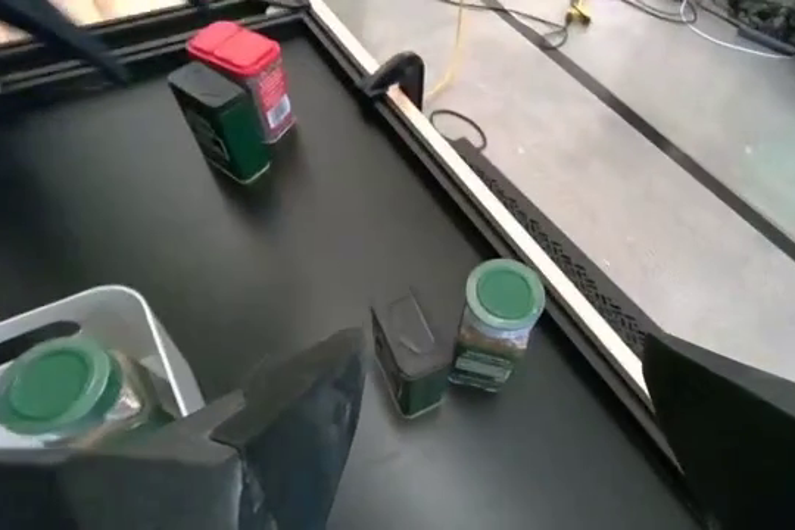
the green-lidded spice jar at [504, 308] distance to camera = 26 centimetres.
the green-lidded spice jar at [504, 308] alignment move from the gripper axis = Right by 1 centimetre, then down by 6 centimetres.
